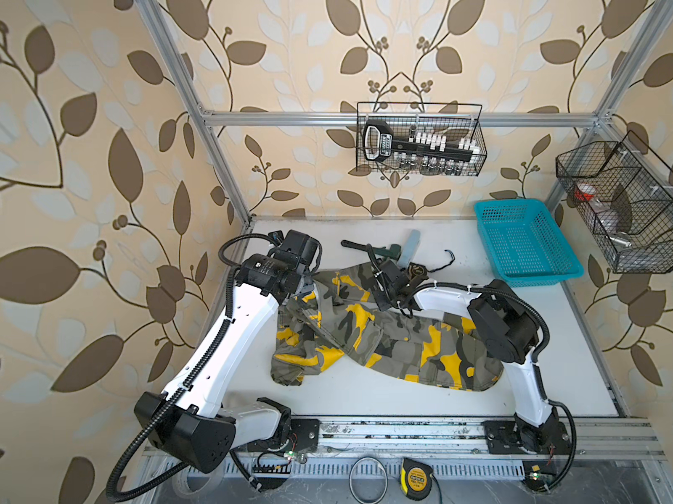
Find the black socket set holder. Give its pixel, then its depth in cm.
(380, 140), 85.9 cm
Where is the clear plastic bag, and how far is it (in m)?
(613, 223), 0.814 m
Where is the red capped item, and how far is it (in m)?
(586, 192), 0.821 m
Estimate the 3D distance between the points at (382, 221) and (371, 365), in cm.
58.5
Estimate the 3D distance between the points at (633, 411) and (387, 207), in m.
0.977
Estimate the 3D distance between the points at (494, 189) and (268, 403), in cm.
100.7
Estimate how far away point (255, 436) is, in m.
0.581
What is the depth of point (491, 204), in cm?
117.6
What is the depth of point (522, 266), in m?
1.080
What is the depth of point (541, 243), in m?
1.127
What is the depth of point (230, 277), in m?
0.483
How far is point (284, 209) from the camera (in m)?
1.247
